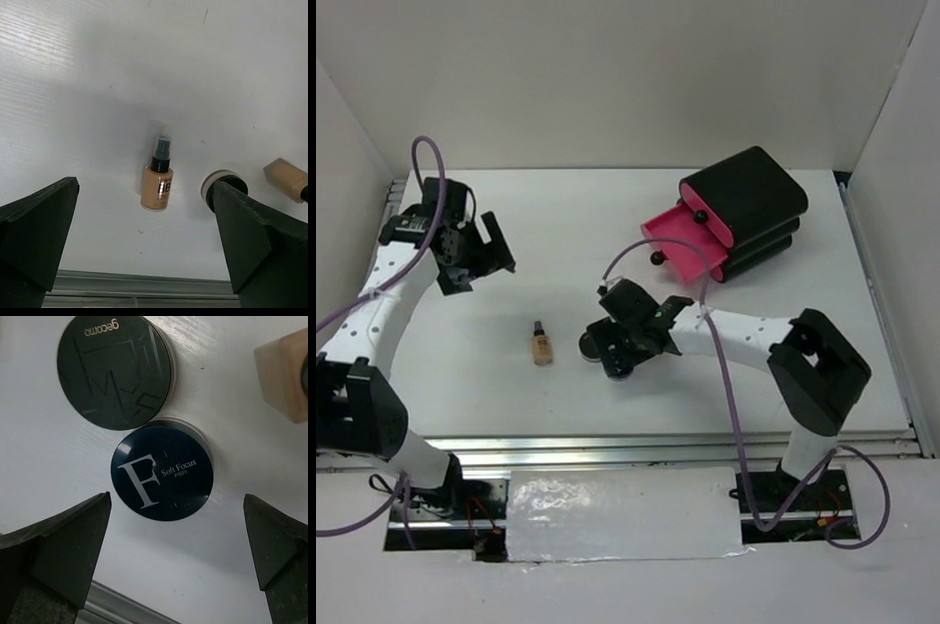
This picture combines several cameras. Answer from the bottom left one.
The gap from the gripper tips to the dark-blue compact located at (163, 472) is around 1.8 cm.
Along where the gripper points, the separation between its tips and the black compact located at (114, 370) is 3.9 cm.
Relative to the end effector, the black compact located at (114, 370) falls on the left.
